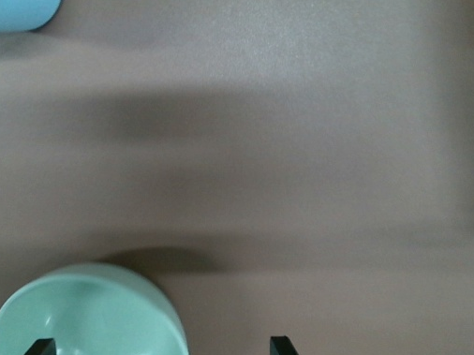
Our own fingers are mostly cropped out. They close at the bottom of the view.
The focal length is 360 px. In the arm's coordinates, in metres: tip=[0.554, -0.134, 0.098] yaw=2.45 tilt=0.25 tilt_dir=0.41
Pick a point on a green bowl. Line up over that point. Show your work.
Green bowl: pixel (114, 326)
Going straight down, the gripper lands at: (188, 245)
Gap right in the image: about -0.055 m
Gap up in the image: about -0.065 m
Image right, in the arm's axes = (cos(yaw), sin(yaw)) = (cos(2.45), sin(2.45)) = (-0.770, 0.638)
Image up, in the arm's axes = (-sin(yaw), cos(yaw)) = (-0.638, -0.770)
Move = gap right * image right + gap up * image up = -0.055 * (-0.770, 0.638) + (-0.065) * (-0.638, -0.770) = (0.084, 0.015) m
Goal = tip + move = (0.554, -0.134) + (0.084, 0.015) = (0.638, -0.119) m
Distance to move = sqrt(0.084^2 + 0.015^2) = 0.085 m
Lined up to begin with (within 0.02 m)? 0.085 >= 0.02, so no
